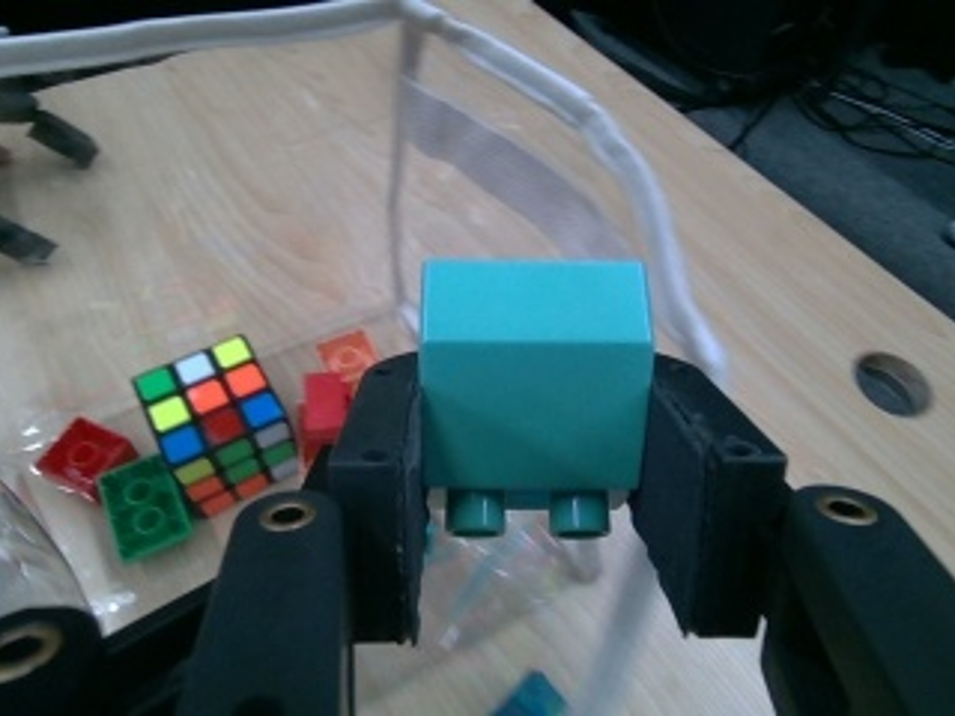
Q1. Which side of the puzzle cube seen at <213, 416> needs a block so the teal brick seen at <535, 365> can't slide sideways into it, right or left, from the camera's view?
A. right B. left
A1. A

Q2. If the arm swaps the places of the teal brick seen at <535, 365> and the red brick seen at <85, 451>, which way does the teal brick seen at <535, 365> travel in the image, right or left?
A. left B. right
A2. A

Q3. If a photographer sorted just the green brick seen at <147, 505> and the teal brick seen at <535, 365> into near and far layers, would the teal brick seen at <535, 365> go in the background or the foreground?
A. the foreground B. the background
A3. A

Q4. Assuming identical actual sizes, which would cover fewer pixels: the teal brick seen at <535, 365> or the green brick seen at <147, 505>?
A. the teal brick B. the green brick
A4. B

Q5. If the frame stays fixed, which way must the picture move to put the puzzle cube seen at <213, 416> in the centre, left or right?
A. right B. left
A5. A

